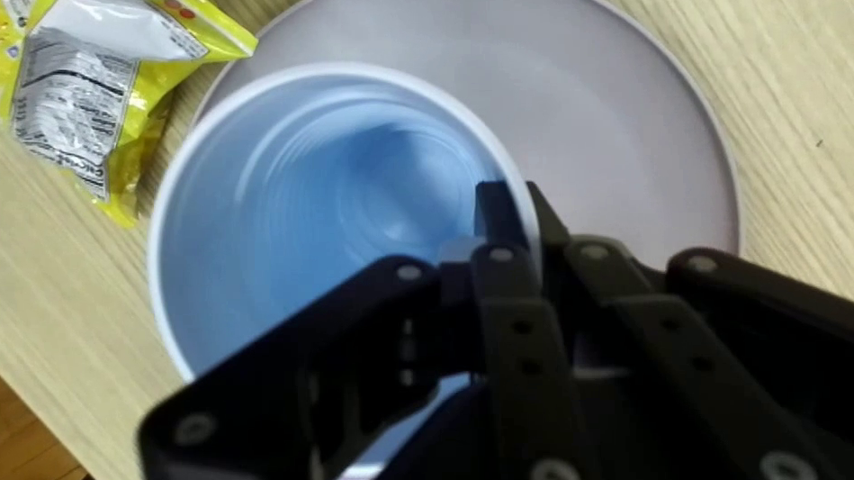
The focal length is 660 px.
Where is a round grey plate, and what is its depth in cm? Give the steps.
Pixel: (582, 93)
Opposite edges: (284, 12), (731, 165)
Size in pixels = √((731 − 284)² + (165 − 12)²) = 472 px
Actual size ≈ 21.4 cm
Depth = focal length × actual size / size in pixels = 660 × 21.4 / 472 = 29.9 cm
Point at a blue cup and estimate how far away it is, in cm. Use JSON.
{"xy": [330, 167], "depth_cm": 24.0}
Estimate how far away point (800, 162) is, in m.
0.30
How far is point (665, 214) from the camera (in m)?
0.31
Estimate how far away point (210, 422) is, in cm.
8.7
